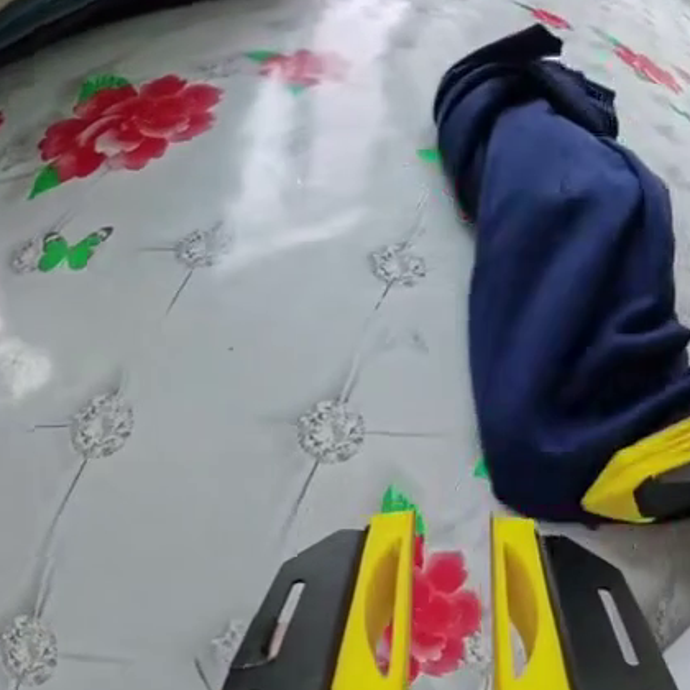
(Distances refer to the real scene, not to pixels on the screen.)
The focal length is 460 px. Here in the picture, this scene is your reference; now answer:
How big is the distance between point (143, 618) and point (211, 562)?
38 millimetres

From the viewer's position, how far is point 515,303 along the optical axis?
0.743 ft

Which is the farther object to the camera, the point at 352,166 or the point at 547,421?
the point at 352,166

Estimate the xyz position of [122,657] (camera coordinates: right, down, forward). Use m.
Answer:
(-0.101, 0.117, 0.153)

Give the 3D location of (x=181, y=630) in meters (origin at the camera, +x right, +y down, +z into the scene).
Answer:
(-0.074, 0.108, 0.162)

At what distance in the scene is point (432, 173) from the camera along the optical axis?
0.317m

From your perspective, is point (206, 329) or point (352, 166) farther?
point (352, 166)

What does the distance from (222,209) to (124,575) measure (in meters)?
0.203

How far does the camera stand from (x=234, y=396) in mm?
217

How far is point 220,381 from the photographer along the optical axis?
0.723 feet

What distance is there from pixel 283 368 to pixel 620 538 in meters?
0.192

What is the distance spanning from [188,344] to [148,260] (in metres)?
0.063

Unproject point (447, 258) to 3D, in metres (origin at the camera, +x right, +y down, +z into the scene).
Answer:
(0.058, -0.053, 0.276)

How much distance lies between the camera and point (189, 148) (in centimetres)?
30.8

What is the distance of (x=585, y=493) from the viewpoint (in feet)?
0.602

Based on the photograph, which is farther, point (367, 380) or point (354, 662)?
point (367, 380)

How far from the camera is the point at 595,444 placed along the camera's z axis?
0.599ft

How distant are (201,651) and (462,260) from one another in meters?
0.246

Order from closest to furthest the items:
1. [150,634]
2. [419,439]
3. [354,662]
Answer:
[354,662], [150,634], [419,439]

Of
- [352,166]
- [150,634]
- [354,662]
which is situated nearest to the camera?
[354,662]

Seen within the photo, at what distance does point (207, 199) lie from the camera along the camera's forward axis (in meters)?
0.283

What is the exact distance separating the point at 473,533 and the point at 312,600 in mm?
132

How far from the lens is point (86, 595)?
0.166m
